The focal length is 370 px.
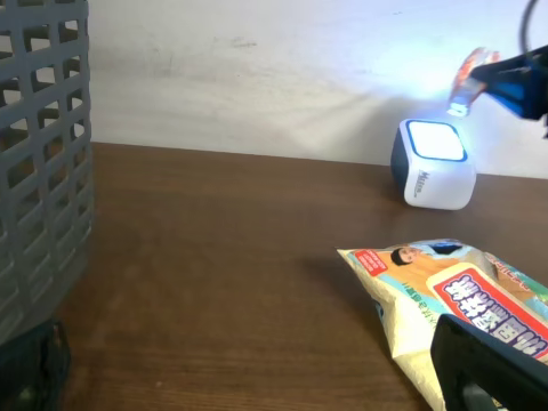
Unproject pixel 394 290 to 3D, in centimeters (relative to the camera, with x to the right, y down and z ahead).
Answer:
(9.8, 6.9, 30.7)

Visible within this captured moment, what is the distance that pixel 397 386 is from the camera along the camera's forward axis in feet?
0.916

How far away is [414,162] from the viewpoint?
502mm

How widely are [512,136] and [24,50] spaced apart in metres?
0.674

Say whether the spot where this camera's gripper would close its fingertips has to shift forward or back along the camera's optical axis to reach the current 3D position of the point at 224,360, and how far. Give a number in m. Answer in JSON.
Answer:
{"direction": "forward", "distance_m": 0.187}

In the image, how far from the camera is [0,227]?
202 millimetres

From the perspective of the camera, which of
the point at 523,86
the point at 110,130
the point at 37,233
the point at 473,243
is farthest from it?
the point at 110,130

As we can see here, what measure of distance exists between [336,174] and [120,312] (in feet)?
1.283

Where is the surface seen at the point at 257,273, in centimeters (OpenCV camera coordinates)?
(-1.7, 6.8, 37.2)

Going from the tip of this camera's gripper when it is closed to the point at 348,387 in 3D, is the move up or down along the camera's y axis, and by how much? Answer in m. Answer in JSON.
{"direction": "down", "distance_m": 0.100}

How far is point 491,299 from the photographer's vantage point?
0.300m

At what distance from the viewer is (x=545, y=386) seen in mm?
65

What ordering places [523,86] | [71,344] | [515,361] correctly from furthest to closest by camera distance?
1. [523,86]
2. [71,344]
3. [515,361]

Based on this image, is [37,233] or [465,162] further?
[465,162]

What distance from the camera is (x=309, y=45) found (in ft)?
1.792

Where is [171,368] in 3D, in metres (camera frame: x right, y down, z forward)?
(-0.076, 0.121, 0.270)

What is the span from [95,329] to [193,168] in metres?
0.313

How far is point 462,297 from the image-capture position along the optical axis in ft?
1.007

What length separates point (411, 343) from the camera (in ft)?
0.954

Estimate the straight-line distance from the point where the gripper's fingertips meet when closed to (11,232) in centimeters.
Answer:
18.8

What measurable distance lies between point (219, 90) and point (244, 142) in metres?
0.093

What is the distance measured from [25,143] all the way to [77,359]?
0.162 meters

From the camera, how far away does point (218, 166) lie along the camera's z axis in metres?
0.577

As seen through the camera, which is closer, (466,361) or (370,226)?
(466,361)

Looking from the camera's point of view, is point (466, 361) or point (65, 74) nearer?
point (466, 361)

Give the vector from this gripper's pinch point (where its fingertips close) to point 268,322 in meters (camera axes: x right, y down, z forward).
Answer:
(0.002, 0.067, 0.224)

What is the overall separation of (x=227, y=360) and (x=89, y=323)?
11.9 cm
